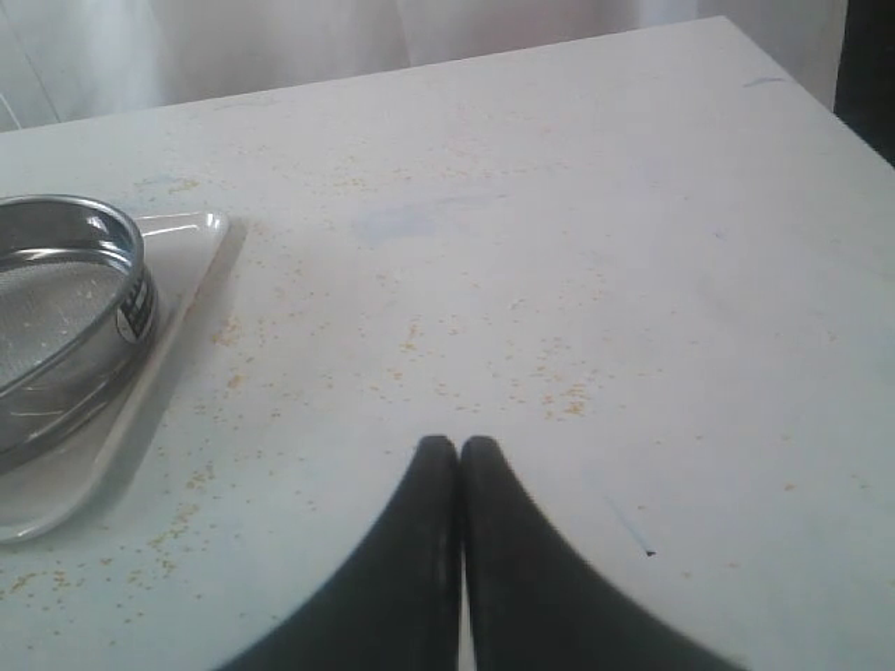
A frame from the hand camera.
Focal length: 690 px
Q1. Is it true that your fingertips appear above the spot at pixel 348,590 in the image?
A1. Yes.

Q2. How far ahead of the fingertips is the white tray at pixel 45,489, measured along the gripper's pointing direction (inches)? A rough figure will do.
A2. 7 inches forward.

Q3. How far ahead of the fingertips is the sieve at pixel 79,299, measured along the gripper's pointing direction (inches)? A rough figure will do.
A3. 12 inches forward.

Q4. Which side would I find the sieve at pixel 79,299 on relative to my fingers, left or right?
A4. left

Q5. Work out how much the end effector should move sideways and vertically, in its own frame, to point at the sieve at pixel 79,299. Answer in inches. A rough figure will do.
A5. Go 9 inches to the left and 3 inches down.

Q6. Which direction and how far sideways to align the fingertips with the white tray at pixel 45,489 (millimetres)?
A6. My estimate is 186 millimetres to the left.

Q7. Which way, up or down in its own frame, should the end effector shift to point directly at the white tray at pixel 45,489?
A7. Move the gripper down.

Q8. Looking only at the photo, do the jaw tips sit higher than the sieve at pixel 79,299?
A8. No.

